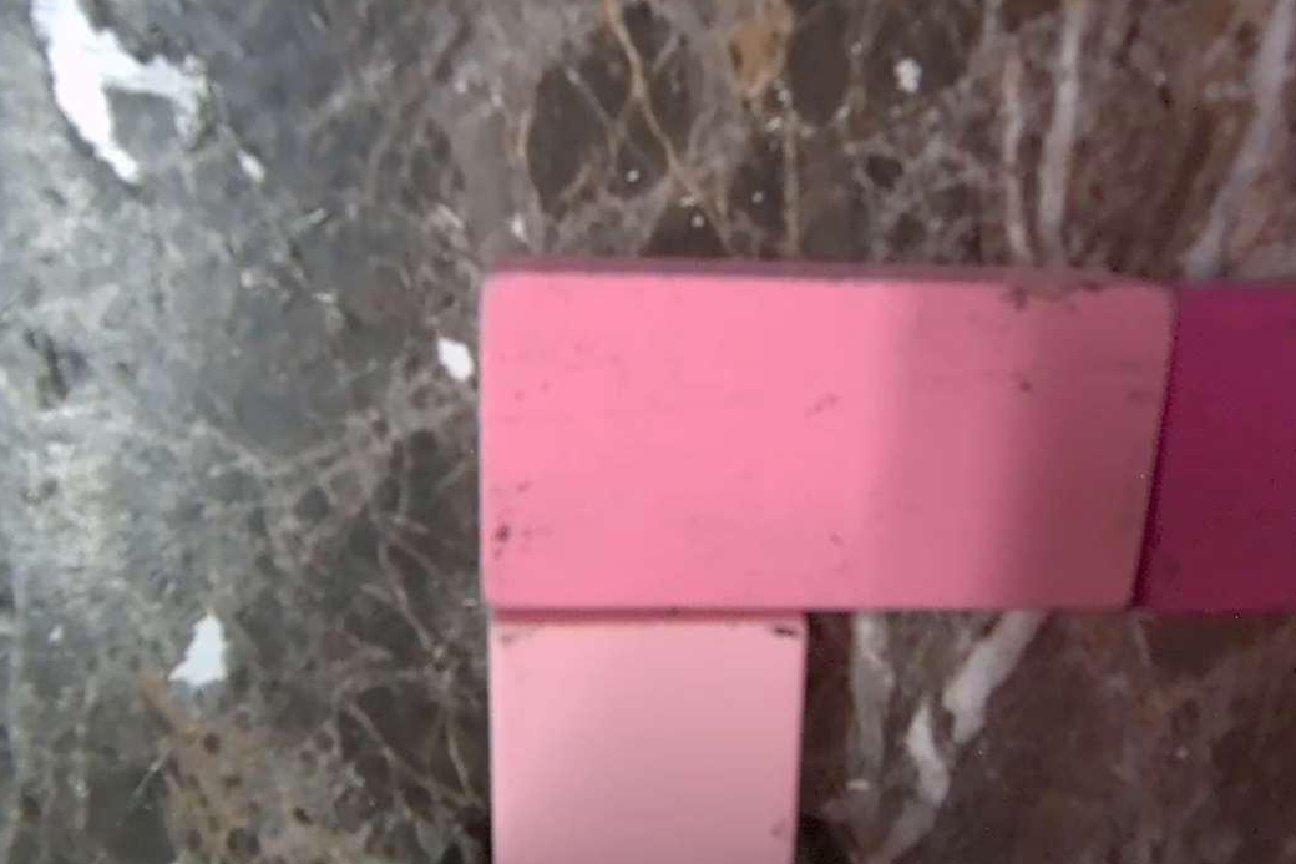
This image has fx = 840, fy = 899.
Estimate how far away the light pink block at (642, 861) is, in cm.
8.3
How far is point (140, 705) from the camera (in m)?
0.09
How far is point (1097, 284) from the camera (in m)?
0.07
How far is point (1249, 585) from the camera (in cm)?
7.9
